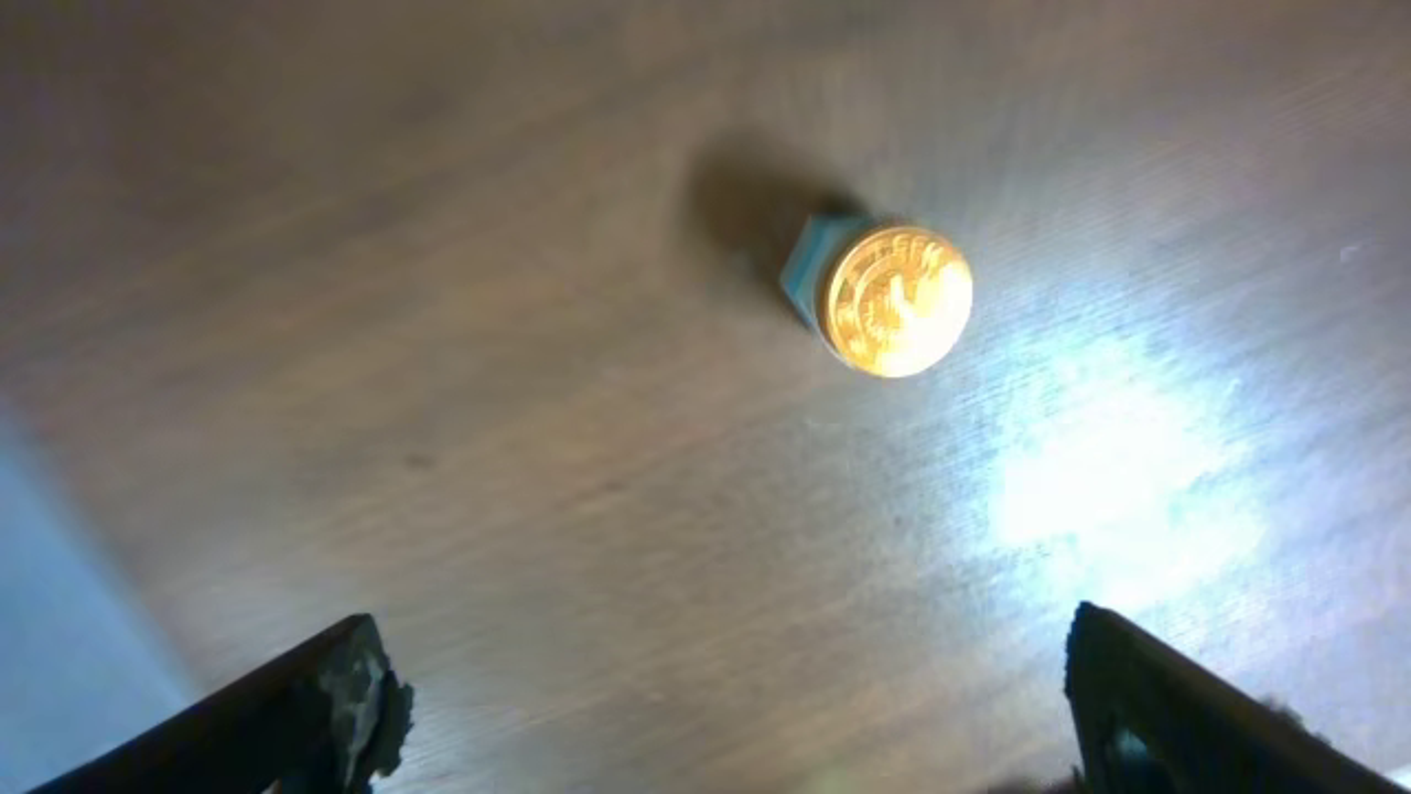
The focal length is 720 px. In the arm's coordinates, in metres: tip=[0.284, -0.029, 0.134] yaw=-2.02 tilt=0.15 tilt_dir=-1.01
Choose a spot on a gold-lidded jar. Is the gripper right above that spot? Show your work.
Gold-lidded jar: at (874, 283)
Going straight down, the gripper lands at: (665, 367)
Gap right in the image ~ 0.051 m
Gap up in the image ~ 0.035 m
Image right, in the arm's axes = (cos(yaw), sin(yaw)) = (cos(-2.02), sin(-2.02)) = (-0.434, -0.901)
Image up, in the arm's axes = (-sin(yaw), cos(yaw)) = (0.901, -0.434)
Move = gap right * image right + gap up * image up = 0.051 * (-0.434, -0.901) + 0.035 * (0.901, -0.434) = (0.009, -0.061) m
Target = tip + move = (0.284, -0.029) + (0.009, -0.061) = (0.293, -0.090) m
Distance to move = sqrt(0.009**2 + (-0.061)**2) = 0.062 m
Lined up (within 0.02 m)? 0.062 >= 0.02, so no
